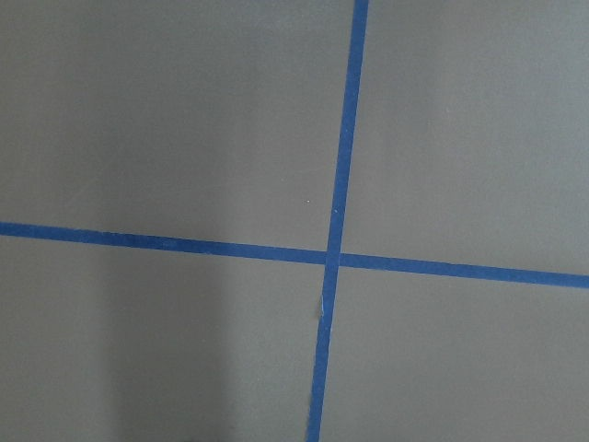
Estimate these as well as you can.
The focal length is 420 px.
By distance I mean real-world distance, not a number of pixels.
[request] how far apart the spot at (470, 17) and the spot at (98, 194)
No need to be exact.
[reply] Going straight from the spot at (470, 17) to the spot at (98, 194) covers 30 centimeters.
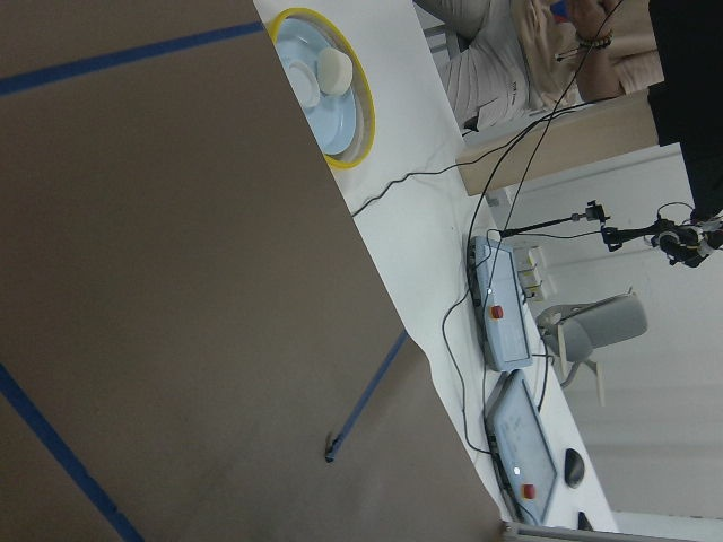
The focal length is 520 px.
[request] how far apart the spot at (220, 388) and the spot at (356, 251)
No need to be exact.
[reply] Going straight from the spot at (220, 388) to the spot at (356, 251) covers 25 centimeters.
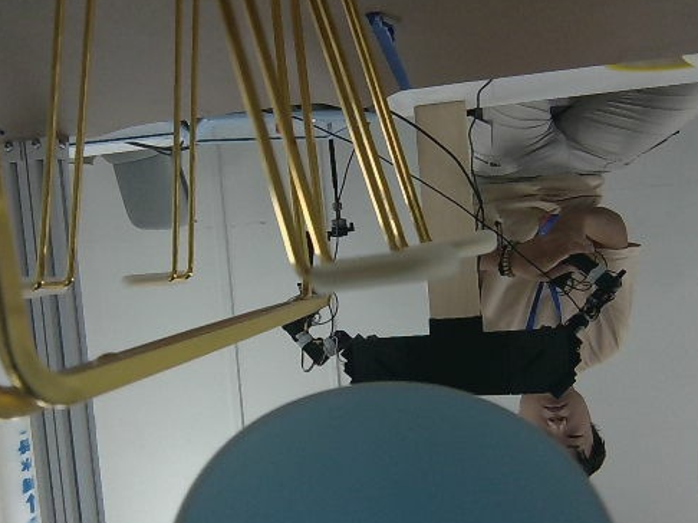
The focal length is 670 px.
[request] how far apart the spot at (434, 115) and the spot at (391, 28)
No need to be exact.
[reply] Going straight from the spot at (434, 115) to the spot at (391, 28) covers 80 centimeters.
